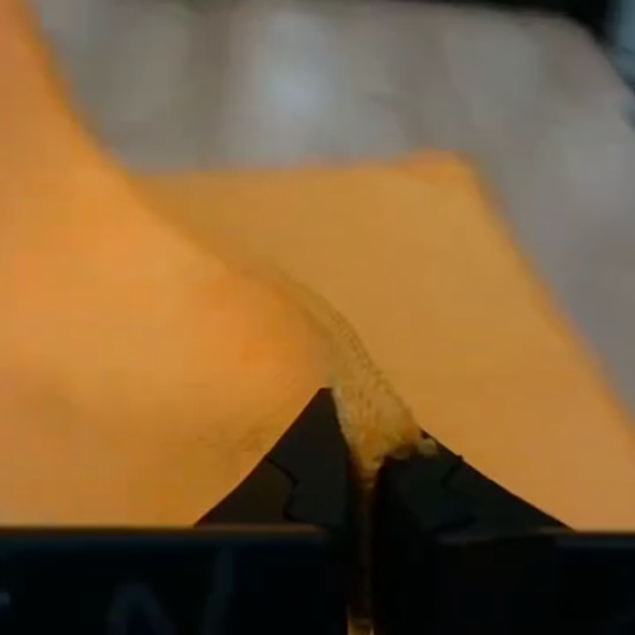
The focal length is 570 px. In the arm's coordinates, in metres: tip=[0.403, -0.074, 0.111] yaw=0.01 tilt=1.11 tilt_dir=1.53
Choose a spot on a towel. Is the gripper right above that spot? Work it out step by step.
Towel: at (85, 336)
Going straight down, the gripper lands at: (299, 606)
Offset right in the picture ~ -0.086 m
Offset up in the picture ~ 0.086 m
Picture right, in the arm's axes = (cos(yaw), sin(yaw)) = (cos(0.01), sin(0.01)) = (1.000, 0.010)
Picture up, in the arm's axes = (-sin(yaw), cos(yaw)) = (-0.010, 1.000)
Move = offset right * picture right + offset up * picture up = -0.086 * (1.000, 0.010) + 0.086 * (-0.010, 1.000) = (-0.087, 0.085) m
New position = tip + move = (0.403, -0.074) + (-0.087, 0.085) = (0.316, 0.011) m
Distance to move = sqrt((-0.087)**2 + 0.085**2) = 0.122 m
Lined up (within 0.02 m)? 0.122 >= 0.02, so no
